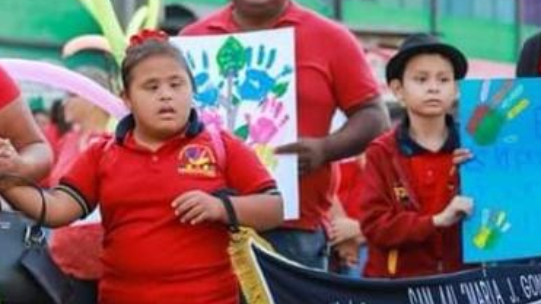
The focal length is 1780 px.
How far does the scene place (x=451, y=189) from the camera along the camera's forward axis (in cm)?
593

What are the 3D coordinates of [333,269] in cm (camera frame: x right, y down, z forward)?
(28, 52, 786)

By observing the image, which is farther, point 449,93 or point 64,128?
point 64,128

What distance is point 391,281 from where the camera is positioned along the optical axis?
5.52m

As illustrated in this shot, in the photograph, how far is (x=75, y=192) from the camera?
5.27 metres

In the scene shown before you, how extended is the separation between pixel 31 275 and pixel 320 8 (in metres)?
16.2

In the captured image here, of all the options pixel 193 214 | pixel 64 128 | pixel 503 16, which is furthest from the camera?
pixel 503 16

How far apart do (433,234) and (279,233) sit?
0.73 m

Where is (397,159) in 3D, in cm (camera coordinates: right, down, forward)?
(43, 2, 596)

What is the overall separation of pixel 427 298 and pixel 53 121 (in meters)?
9.10

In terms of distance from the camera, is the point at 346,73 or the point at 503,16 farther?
the point at 503,16

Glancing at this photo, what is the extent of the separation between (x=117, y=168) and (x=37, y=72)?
3.73 ft

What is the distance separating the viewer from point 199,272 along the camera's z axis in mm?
5201

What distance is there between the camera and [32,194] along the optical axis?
521cm

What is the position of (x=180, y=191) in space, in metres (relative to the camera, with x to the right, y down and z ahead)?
(-0.26, 0.11, 5.19)

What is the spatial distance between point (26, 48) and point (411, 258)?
1236 centimetres

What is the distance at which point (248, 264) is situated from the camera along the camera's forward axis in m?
5.25

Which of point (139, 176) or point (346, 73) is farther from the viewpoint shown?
point (346, 73)

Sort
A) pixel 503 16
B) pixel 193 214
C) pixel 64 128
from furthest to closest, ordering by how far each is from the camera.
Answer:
1. pixel 503 16
2. pixel 64 128
3. pixel 193 214

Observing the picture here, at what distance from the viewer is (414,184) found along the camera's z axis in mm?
5923

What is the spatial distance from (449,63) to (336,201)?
3.50 metres

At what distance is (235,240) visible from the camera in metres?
5.23

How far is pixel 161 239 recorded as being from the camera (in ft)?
17.0
